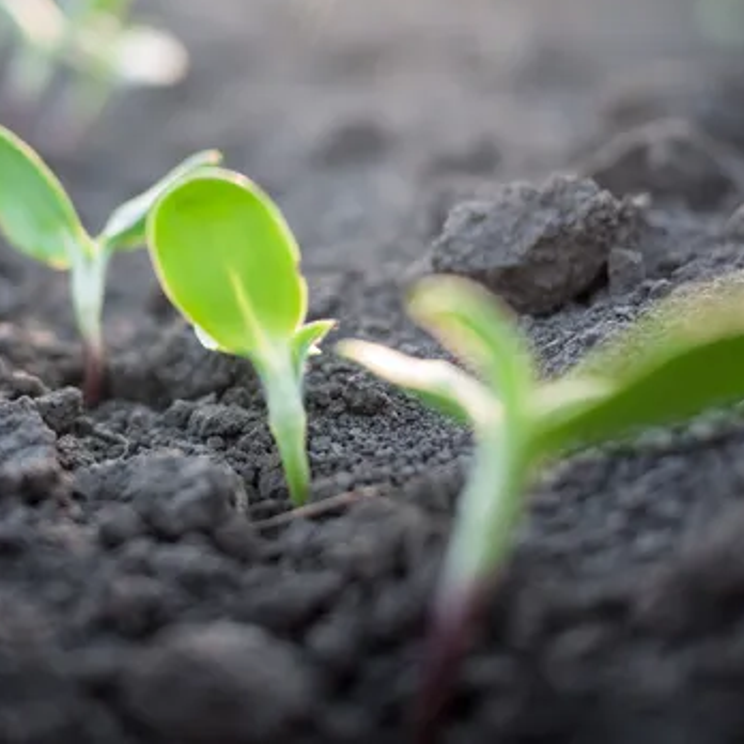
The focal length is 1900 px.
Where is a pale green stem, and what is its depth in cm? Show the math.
Location: (486, 512)
Endpoints: (450, 599), (516, 424)
Apparent size = sqrt((516 - 450)^2 + (599 - 424)^2) = 187 px
Real size: about 2.2 cm
Distance from the camera = focal length * real size / apparent size = 1900 * 2.2 / 187 = 22.4 cm
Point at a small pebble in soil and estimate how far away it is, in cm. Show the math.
Location: (531, 242)
Endpoints: (411, 270), (623, 223)
Apparent size = sqrt((623 - 411)^2 + (270 - 223)^2) = 217 px
Real size: about 3.6 cm
Distance from the camera = focal length * real size / apparent size = 1900 * 3.6 / 217 = 31.5 cm
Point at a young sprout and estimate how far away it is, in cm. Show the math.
Location: (242, 293)
Endpoints: (191, 174), (306, 499)
Apparent size = sqrt((306 - 191)^2 + (499 - 174)^2) = 345 px
Real size: about 4.8 cm
Distance from the camera = focal length * real size / apparent size = 1900 * 4.8 / 345 = 26.4 cm
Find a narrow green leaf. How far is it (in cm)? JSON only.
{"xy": [700, 360], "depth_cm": 22.1}
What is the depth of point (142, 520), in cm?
25.8
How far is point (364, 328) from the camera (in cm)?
33.4
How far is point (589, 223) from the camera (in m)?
0.31
